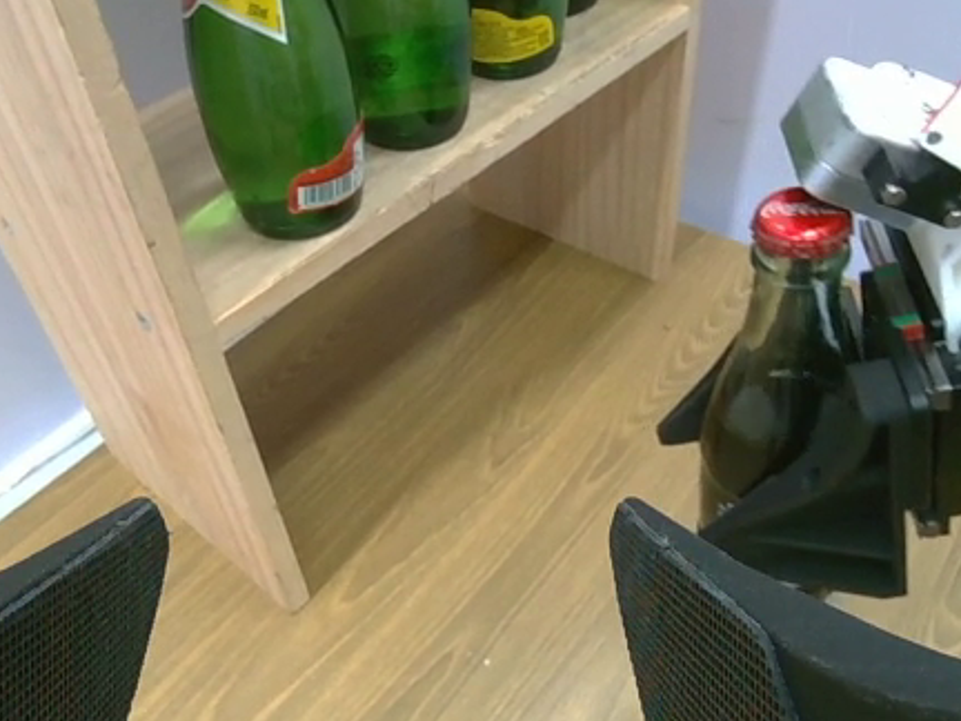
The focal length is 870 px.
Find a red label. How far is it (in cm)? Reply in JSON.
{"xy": [321, 188], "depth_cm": 38.0}
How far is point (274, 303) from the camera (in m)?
0.386
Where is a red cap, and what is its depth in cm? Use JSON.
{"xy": [801, 228], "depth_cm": 24.3}
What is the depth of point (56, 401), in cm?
63.6
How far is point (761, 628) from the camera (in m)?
0.088
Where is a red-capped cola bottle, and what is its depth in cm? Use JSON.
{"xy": [786, 361], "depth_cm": 27.5}
